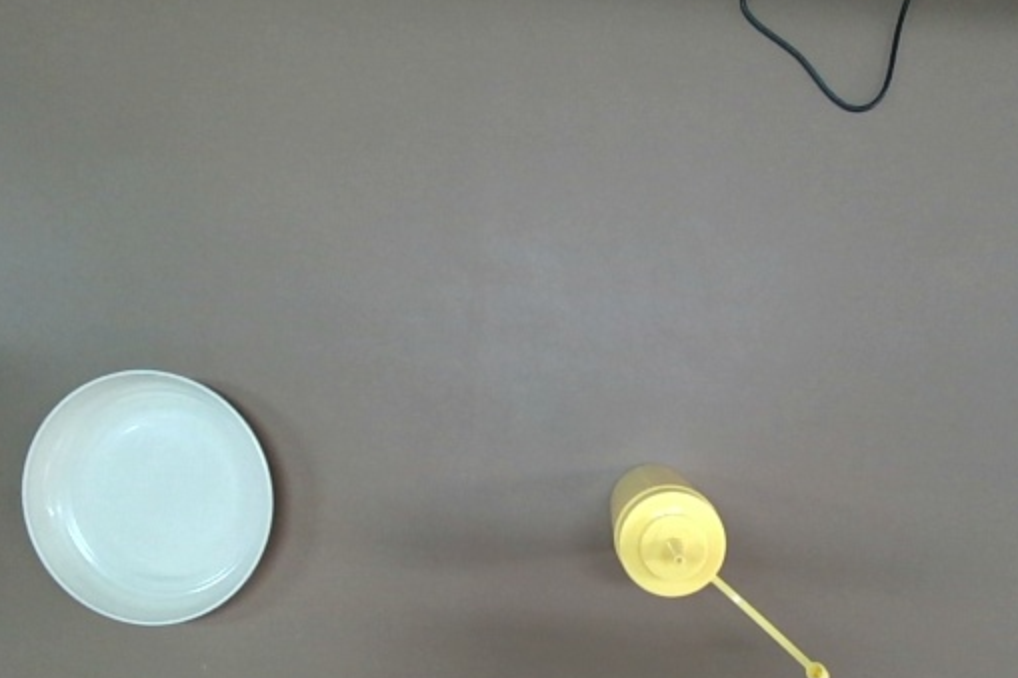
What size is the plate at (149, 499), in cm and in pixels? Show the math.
Actual span ≈ 19.9 cm
Edge pixels: (56, 406), (239, 589)
Span in the image = √((239 - 56)² + (589 - 406)²) = 259 px
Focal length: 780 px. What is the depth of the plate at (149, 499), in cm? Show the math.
Distance from the camera = focal length × actual span / span in the image = 780 × 19.9 / 259 = 59.9 cm
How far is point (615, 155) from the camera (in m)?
0.588
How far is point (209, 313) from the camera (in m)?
0.606
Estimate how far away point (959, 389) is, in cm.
59.1
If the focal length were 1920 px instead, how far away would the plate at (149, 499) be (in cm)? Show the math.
Distance from the camera = focal length × actual span / span in the image = 1920 × 19.9 / 259 = 147.5 cm
